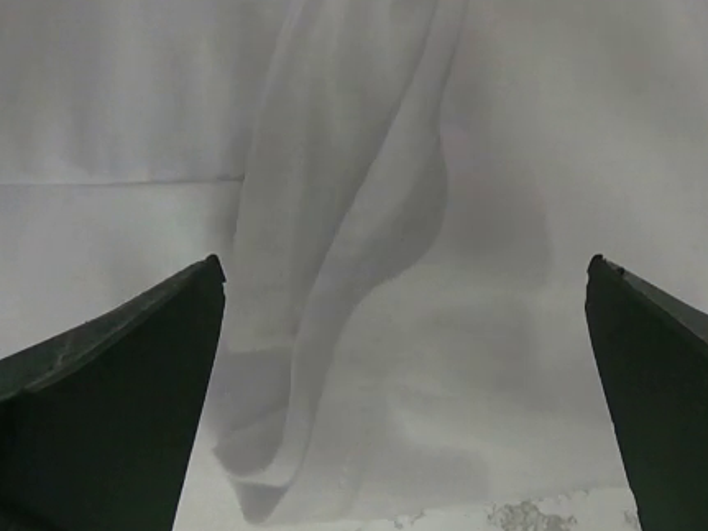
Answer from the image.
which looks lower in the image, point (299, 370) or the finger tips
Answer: point (299, 370)
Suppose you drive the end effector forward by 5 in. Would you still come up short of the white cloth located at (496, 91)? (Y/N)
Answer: N
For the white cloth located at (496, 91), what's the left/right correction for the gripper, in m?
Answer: right by 0.030
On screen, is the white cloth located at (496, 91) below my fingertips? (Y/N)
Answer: N
